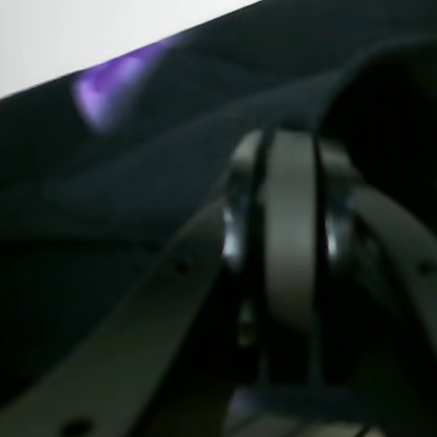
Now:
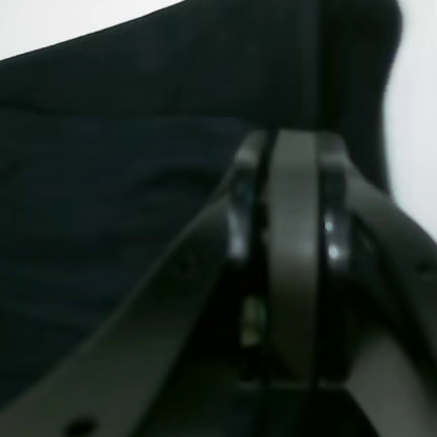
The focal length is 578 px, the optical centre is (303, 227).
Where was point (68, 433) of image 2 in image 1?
on the gripper
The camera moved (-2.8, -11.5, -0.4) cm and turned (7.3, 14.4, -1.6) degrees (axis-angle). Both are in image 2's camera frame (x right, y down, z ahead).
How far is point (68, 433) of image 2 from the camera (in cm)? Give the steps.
Same point in image 1: it moves with the camera, so can't triangulate
Depth by eye ≈ 5.9 cm
